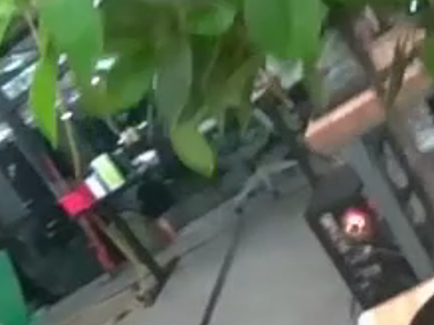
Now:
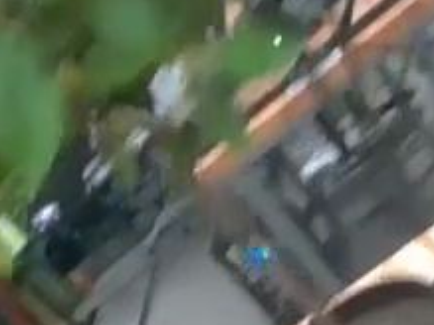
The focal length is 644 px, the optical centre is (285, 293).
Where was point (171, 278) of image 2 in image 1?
[254, 239]
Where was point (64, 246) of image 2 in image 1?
[155, 193]
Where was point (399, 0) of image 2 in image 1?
out of view
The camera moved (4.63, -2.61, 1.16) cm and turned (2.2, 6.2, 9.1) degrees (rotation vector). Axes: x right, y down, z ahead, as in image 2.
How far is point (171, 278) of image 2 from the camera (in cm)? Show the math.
Match in image 1: (254, 239)
Lens distortion: small
With the camera's turn undone = (254, 239) rotated by (-2.2, -6.2, -9.1) degrees = (178, 274)
Parallax in x = 178 − 171 = 7 px, too small to triangulate
Estimated depth ≈ 419.1 cm
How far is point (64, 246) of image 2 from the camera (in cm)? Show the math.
Match in image 1: (155, 193)
Lens distortion: small
With the camera's turn undone = (155, 193) rotated by (-2.2, -6.2, -9.1) degrees = (69, 243)
Parallax in x = 69 − 64 = 5 px, too small to triangulate
Estimated depth ≈ 466.5 cm
